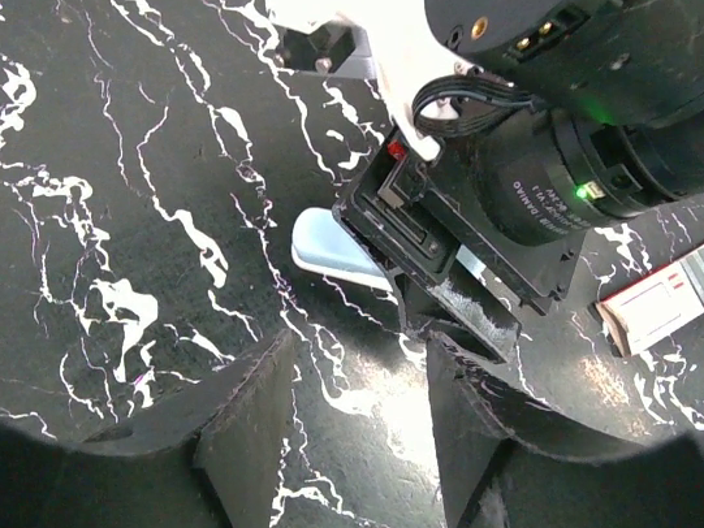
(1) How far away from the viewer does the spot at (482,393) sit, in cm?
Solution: Around 9.6cm.
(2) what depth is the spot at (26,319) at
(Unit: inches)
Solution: Close to 10.9in.
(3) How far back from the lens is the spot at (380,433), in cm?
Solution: The depth is 29.5cm.
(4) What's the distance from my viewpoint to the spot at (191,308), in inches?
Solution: The spot at (191,308) sits about 11.6in away.
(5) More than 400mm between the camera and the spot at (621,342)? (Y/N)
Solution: N
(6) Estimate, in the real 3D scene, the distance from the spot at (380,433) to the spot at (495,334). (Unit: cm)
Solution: Around 11.5cm.
